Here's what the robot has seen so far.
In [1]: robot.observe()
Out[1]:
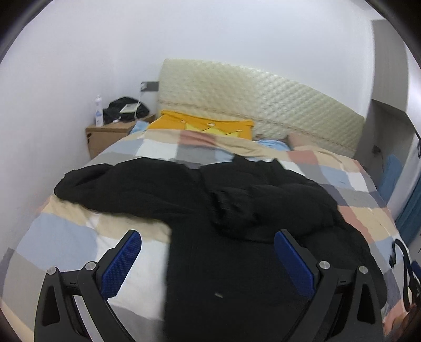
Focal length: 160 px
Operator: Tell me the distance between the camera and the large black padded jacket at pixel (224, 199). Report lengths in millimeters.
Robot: 341 mm
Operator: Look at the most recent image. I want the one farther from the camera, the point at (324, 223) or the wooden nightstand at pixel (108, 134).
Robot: the wooden nightstand at pixel (108, 134)
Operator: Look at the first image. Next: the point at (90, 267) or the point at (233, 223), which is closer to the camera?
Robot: the point at (90, 267)
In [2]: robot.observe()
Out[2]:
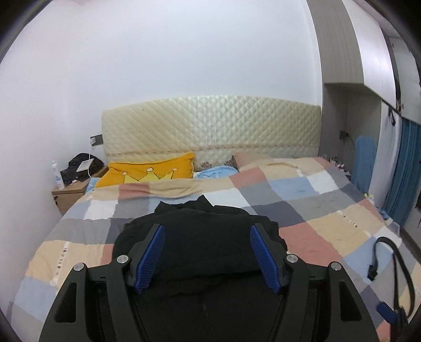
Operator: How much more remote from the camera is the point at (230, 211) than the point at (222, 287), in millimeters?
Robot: 259 mm
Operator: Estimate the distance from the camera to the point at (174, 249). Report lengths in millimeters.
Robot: 322 mm
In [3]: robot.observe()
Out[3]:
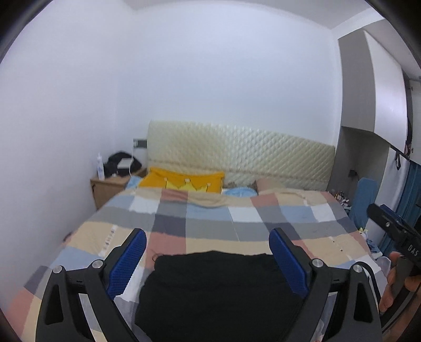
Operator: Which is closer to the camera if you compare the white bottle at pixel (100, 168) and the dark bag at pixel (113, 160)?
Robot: the white bottle
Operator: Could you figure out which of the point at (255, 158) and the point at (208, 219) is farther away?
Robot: the point at (255, 158)
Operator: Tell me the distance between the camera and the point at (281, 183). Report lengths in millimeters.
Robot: 1314 mm
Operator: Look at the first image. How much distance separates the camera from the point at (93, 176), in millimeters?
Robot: 400 mm
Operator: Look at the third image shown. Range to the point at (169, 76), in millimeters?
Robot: 1198 mm
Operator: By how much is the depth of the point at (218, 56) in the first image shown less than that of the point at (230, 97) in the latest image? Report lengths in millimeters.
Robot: 328 mm
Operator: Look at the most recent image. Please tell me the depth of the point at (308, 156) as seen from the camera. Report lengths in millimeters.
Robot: 1214 mm
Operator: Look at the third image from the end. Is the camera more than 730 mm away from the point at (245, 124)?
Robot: yes
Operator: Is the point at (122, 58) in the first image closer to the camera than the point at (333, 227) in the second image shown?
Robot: no
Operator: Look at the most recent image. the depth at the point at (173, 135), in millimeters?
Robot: 1302 mm
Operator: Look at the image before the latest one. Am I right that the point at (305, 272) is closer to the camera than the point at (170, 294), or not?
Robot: yes
